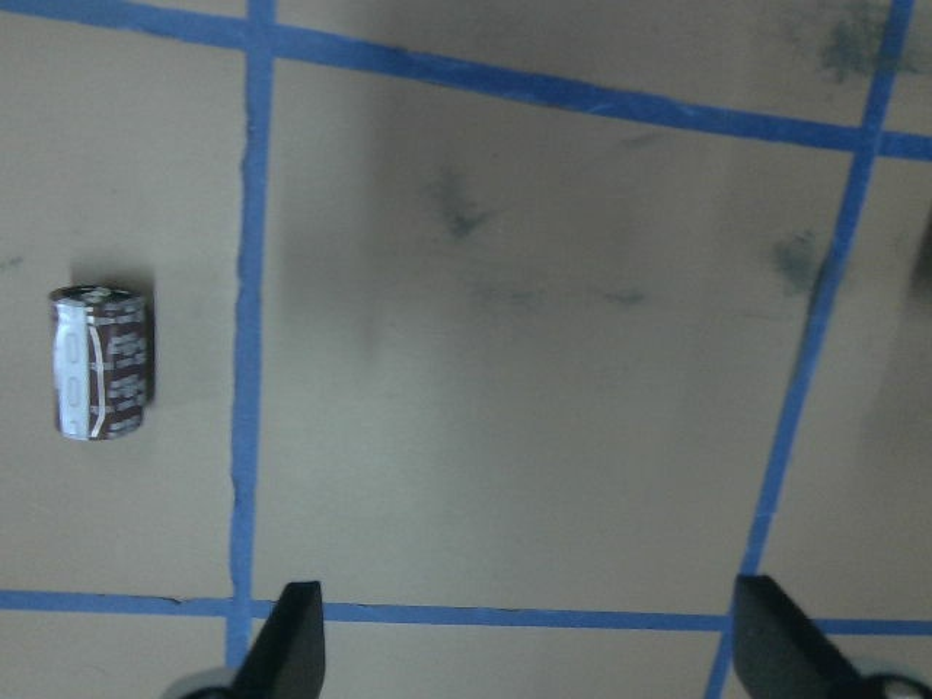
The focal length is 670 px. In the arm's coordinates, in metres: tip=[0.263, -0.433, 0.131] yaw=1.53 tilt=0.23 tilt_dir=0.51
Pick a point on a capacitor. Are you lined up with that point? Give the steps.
Capacitor: at (98, 348)
Where the gripper would land: (461, 397)
Offset right in the image: about -0.129 m
Offset up in the image: about 0.037 m
Image right, in the arm's axes = (cos(yaw), sin(yaw)) = (cos(1.53), sin(1.53)) = (0.041, 0.999)
Image up, in the arm's axes = (-sin(yaw), cos(yaw)) = (-0.999, 0.041)
Move = offset right * image right + offset up * image up = -0.129 * (0.041, 0.999) + 0.037 * (-0.999, 0.041) = (-0.042, -0.127) m
New position = tip + move = (0.263, -0.433) + (-0.042, -0.127) = (0.221, -0.560) m
Distance to move = sqrt((-0.042)^2 + (-0.127)^2) = 0.134 m
Lined up (within 0.02 m)? 0.134 >= 0.02, so no
